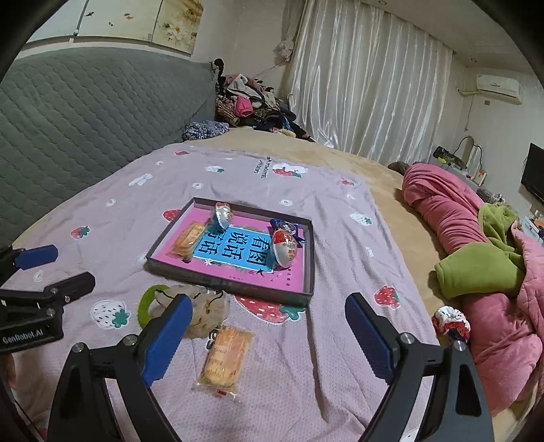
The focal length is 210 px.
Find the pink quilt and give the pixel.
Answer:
(452, 218)

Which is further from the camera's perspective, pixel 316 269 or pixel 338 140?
pixel 338 140

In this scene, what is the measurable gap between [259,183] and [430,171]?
749mm

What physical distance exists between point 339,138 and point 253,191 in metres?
2.189

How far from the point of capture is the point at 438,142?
6.853ft

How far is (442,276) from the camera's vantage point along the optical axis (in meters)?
0.390

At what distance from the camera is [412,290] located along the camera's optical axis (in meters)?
0.396

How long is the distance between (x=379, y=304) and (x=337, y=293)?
91mm

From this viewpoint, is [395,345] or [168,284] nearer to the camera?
[395,345]

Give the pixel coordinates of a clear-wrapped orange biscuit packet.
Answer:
(226, 357)

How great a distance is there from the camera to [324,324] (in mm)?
308

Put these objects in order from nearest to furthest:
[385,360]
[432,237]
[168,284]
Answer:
[385,360]
[168,284]
[432,237]

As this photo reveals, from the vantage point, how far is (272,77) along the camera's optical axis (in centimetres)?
204.7

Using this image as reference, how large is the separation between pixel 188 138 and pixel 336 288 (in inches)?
48.02

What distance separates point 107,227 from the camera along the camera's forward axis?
1.262 feet

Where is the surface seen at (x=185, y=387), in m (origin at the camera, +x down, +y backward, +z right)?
(0.184, -0.192, -0.105)

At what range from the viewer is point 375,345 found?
0.242 feet

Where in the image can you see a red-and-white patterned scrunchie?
[451,321]

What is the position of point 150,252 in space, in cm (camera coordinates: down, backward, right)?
(2.7, -34.3, -22.3)

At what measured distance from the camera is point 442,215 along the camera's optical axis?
1.932 feet
